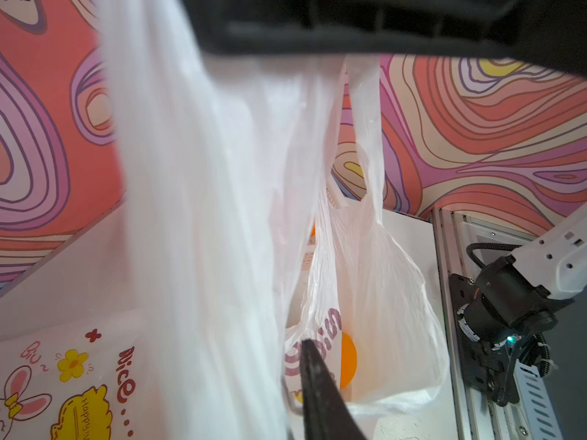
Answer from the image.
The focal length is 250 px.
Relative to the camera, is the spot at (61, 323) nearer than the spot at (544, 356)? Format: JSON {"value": true}
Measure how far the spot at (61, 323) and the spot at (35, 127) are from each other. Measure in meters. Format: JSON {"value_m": 0.316}
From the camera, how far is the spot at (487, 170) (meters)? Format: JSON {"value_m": 0.584}
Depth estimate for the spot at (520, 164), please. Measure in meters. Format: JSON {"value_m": 0.559}
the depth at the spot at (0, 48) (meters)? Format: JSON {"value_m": 0.330}
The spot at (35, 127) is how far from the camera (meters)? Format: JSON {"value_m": 0.393}
